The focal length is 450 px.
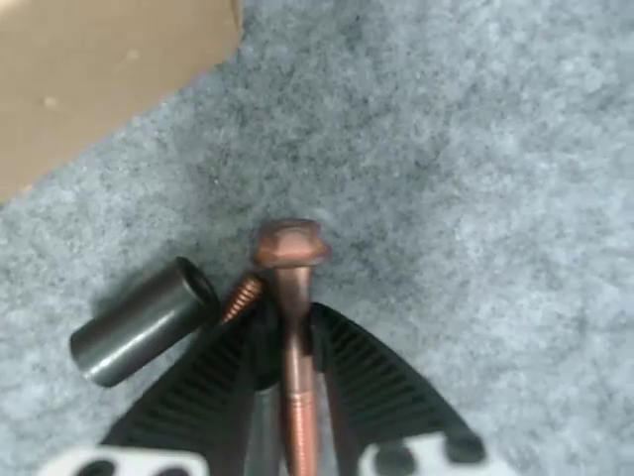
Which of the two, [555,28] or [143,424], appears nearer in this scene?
[143,424]

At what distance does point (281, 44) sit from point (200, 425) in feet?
0.31

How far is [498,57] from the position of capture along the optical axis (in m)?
0.12

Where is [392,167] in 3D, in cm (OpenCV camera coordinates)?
(2.2, -2.0, 12.6)

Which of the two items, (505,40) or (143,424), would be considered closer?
(143,424)

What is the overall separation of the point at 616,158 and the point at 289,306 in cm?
10.5

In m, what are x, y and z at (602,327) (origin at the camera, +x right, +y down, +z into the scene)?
(0.089, 0.028, 0.138)

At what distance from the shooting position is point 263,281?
0.12 meters

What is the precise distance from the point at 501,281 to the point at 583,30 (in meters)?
0.07

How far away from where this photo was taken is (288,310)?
0.380ft

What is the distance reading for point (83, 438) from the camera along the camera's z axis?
12.9 cm

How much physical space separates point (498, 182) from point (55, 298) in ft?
0.42

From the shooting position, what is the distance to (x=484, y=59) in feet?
0.41

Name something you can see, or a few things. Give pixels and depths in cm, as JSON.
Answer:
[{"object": "copper bolt", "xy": [292, 288], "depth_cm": 11.4}, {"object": "dark sleeve", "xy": [142, 321], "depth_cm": 11.0}]

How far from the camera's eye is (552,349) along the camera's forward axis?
138 millimetres

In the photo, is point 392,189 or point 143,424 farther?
point 392,189

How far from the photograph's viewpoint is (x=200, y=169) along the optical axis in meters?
0.12

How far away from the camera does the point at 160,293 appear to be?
0.11m
